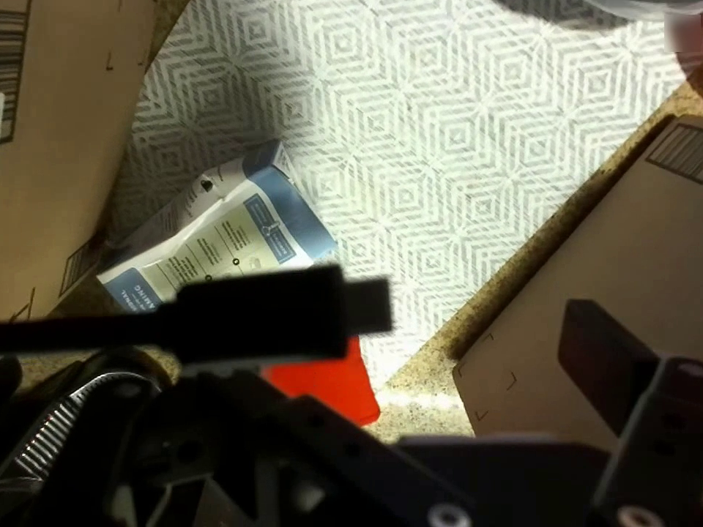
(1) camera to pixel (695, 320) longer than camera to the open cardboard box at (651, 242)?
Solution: No
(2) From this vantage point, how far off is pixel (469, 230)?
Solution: Approximately 20.0 in
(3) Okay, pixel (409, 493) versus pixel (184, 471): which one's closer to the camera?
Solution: Pixel (409, 493)
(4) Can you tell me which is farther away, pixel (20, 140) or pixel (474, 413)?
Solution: Pixel (474, 413)
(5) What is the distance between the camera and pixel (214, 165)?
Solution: Approximately 18.7 in
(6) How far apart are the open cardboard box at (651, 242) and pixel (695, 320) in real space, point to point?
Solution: Approximately 3.3 in
